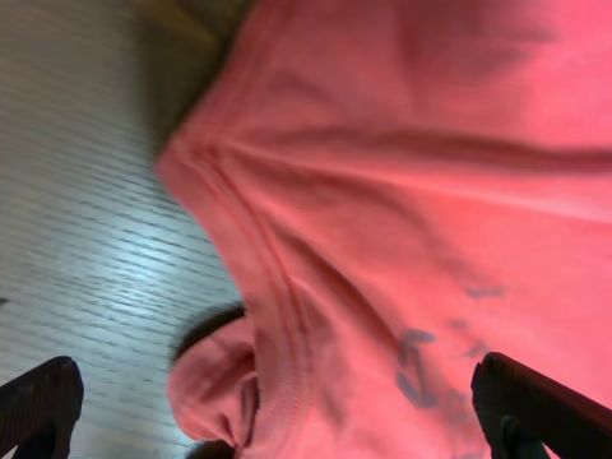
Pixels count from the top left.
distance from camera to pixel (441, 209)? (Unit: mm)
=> 186 mm
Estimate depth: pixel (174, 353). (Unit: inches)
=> 7.2 in
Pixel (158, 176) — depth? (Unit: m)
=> 0.159 m
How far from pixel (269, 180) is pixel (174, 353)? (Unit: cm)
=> 9.0 cm
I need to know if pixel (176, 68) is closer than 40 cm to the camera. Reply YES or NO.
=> YES
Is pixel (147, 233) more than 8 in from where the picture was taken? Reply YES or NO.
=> NO
